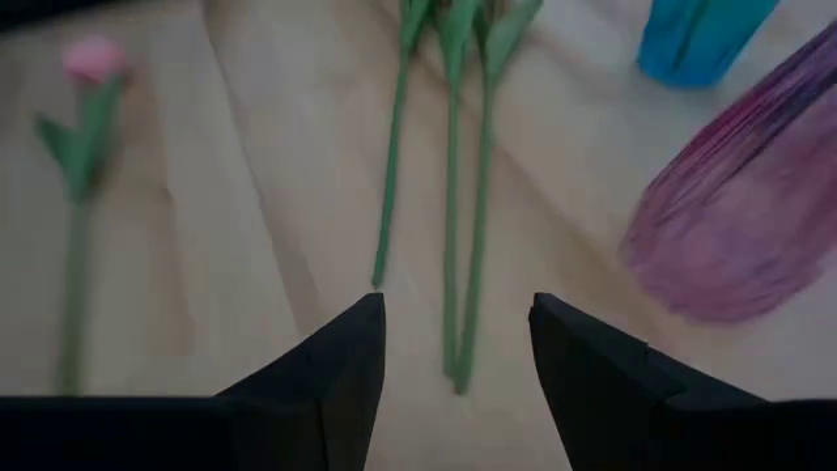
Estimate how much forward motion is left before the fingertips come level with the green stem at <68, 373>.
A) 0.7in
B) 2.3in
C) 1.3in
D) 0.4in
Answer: B
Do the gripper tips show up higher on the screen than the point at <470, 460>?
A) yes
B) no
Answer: A
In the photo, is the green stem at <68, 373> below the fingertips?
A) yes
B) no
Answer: A
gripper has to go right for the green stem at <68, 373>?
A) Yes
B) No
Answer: B
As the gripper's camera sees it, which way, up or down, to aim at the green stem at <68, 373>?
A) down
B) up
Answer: A
